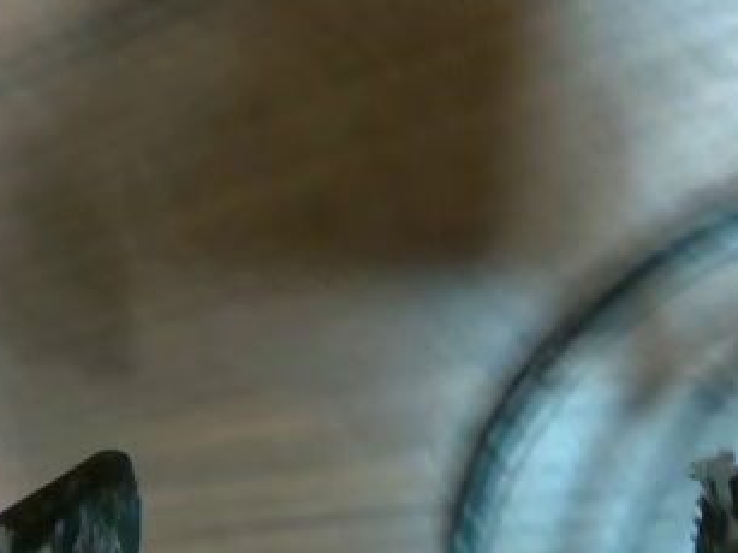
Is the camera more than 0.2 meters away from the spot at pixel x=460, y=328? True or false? false
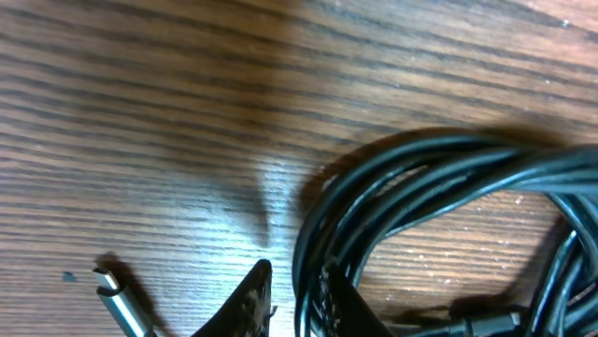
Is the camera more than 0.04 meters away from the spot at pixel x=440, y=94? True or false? true
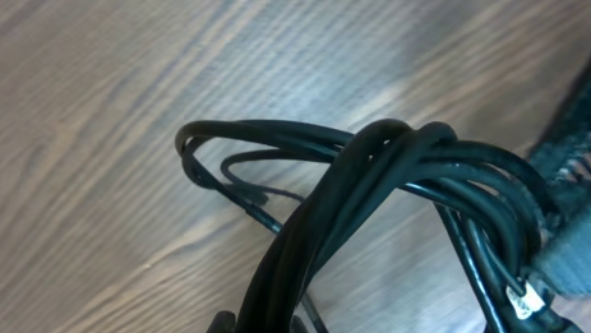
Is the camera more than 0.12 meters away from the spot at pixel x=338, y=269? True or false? true
